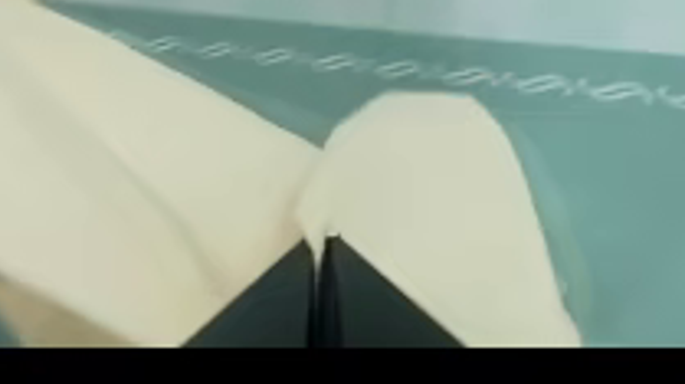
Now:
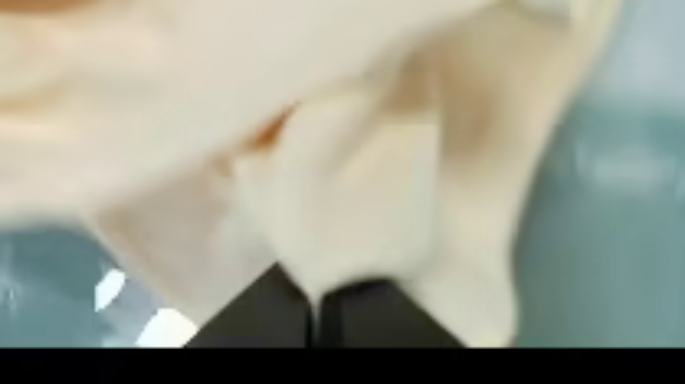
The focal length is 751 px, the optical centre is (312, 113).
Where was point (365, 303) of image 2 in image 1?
on the gripper
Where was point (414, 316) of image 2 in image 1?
on the gripper
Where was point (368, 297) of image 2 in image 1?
on the gripper
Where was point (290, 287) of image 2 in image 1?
on the gripper
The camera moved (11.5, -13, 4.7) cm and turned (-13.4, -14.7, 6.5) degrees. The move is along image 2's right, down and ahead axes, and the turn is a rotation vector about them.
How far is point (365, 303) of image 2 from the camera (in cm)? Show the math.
In image 1: it moves with the camera, so can't triangulate
Depth by eye ≈ 15.0 cm
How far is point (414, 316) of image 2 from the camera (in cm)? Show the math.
In image 1: it moves with the camera, so can't triangulate
Depth by eye ≈ 14.4 cm
